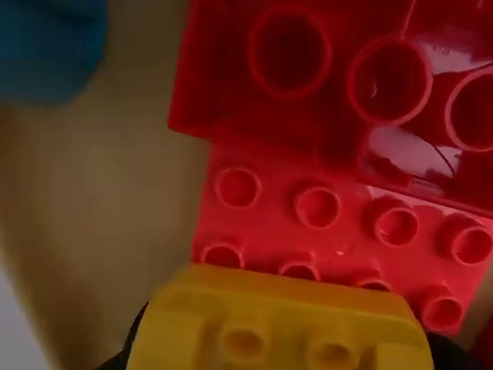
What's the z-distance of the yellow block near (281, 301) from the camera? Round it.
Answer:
~3 inches
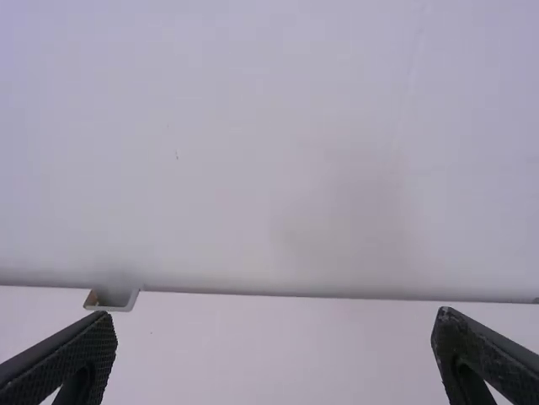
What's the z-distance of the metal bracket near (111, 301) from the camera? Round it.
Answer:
~18 inches
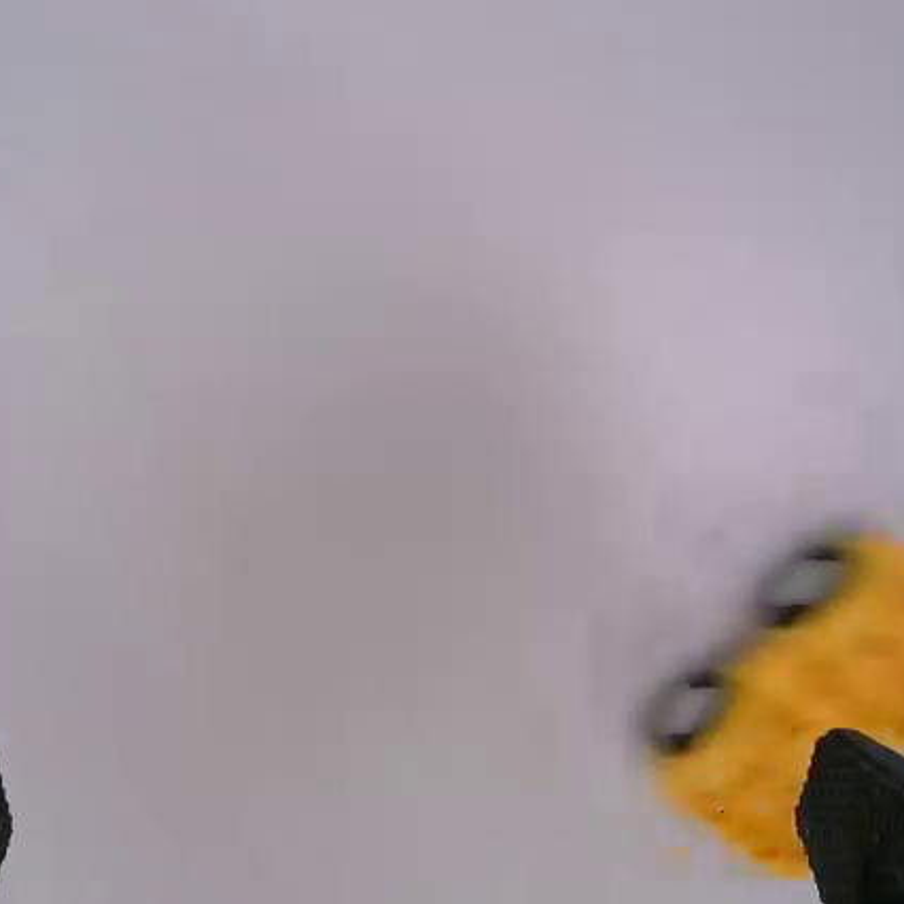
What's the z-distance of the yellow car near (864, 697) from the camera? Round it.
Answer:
~9 inches
